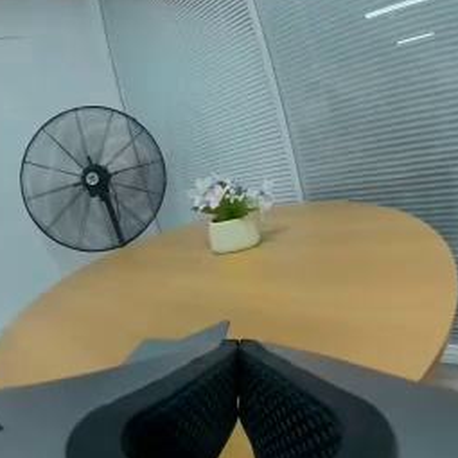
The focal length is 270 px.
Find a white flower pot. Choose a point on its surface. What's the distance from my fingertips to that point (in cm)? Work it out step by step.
Where the fingertips would meet: at (222, 334), depth ≈ 10.7 cm
White flower pot: at (230, 236), depth ≈ 63.2 cm
Forward = object depth - fingertip depth = 63.2 - 10.7 = 52.5 cm
Right of the fingertips ≈ -1.2 cm
Down from the fingertips ≈ 1.5 cm
Distance = √(forward² + right² + down²) = √(52.5² + (-1.2)² + 1.5²) = 52.5 cm
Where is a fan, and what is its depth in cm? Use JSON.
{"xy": [92, 166], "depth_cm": 132.5}
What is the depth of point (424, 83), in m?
0.676
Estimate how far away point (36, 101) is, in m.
1.336
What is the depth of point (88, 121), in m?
1.281
